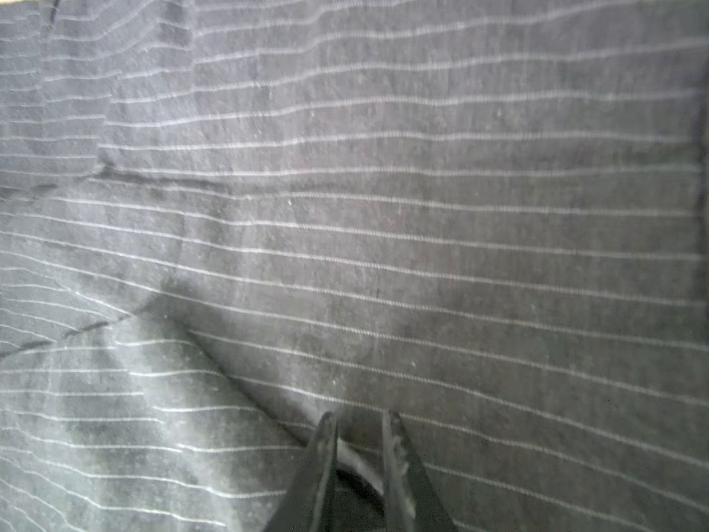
Operator: Less than 30 centimeters between the lens and the surface at (156, 21)? (yes/no)
Robot: yes
Operator: Less than 14 centimeters between the lens and the surface at (459, 40)? (yes/no)
Robot: yes
Operator: Less than 5 centimeters between the lens and the surface at (644, 69)? (yes/no)
Robot: no
Operator: Less than 7 centimeters between the lens and the surface at (407, 406)? (yes/no)
Robot: no
Operator: Less than 5 centimeters between the lens and the surface at (657, 360)? (yes/no)
Robot: no
Operator: Less than 4 centimeters between the lens and the surface at (674, 436)? (yes/no)
Robot: no
